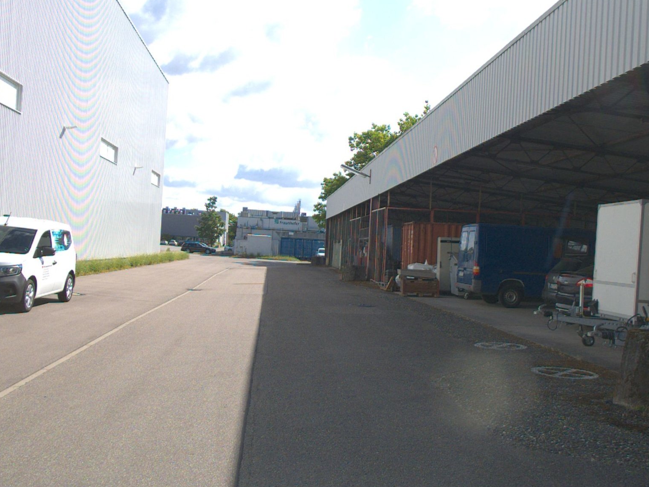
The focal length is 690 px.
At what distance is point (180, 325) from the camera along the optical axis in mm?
13025

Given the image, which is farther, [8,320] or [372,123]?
[372,123]

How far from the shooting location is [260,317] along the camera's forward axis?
14721mm

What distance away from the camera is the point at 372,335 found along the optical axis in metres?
12.4

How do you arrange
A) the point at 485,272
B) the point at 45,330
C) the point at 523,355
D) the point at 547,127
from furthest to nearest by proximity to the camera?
the point at 547,127 → the point at 485,272 → the point at 45,330 → the point at 523,355

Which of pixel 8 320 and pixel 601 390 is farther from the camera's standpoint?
pixel 8 320

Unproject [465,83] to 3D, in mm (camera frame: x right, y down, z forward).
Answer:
(3602, -3893, 17671)

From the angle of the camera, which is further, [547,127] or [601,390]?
[547,127]

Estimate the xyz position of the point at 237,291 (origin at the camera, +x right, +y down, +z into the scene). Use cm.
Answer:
(-296, 157, 2332)

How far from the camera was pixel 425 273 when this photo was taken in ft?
75.9

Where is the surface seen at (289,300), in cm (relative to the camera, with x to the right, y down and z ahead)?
(-99, 154, 1941)

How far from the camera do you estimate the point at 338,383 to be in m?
7.86

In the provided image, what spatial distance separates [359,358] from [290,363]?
3.58 ft

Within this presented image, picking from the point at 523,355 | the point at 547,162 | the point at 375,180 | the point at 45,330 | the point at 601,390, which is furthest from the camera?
the point at 375,180

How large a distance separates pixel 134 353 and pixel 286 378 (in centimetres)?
276

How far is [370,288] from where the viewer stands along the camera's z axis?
26.4 m

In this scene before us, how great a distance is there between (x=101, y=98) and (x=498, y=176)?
21.2 m

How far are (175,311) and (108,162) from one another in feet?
82.7

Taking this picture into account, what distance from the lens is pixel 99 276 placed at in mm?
26243

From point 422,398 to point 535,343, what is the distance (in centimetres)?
521

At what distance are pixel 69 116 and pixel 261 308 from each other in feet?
62.3

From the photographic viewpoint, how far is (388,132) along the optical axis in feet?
229

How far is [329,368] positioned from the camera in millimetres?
8907
